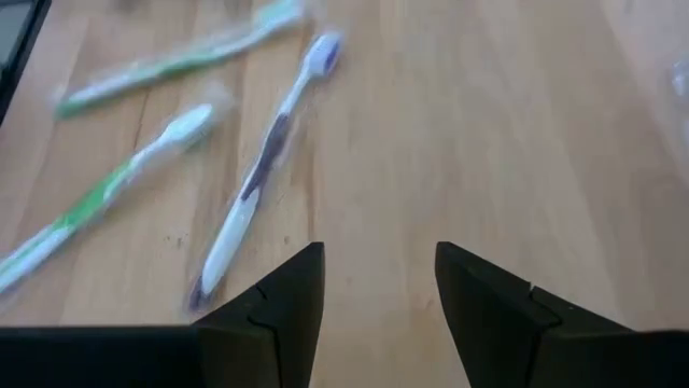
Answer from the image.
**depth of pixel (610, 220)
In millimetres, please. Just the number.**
168

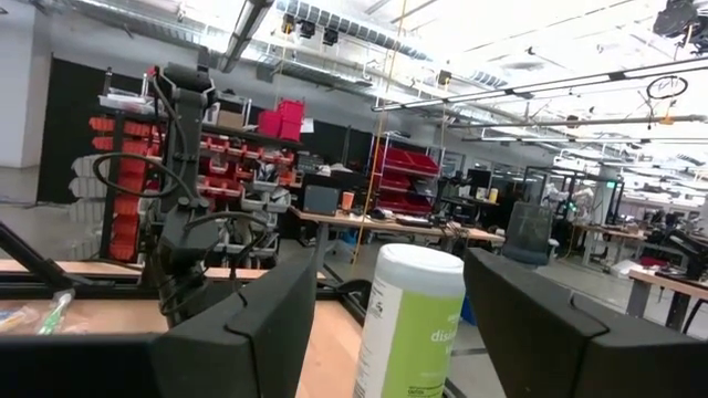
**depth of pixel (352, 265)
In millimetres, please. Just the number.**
3616

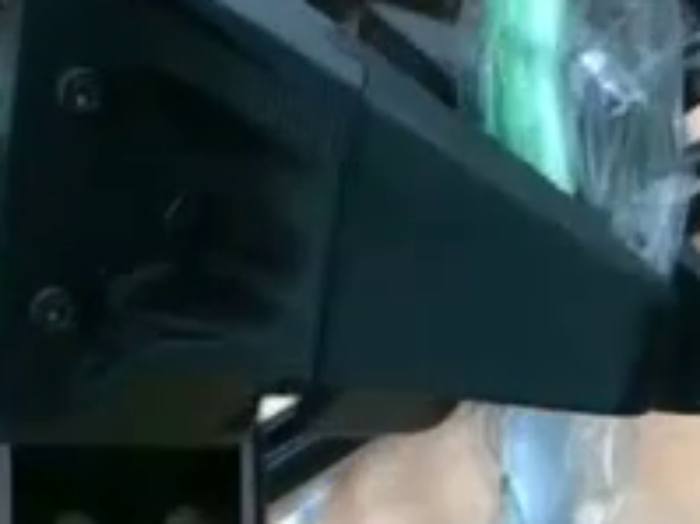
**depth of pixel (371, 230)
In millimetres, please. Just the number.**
111

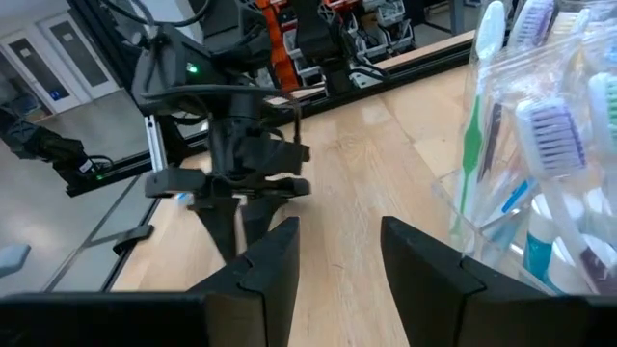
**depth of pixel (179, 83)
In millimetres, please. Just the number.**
262

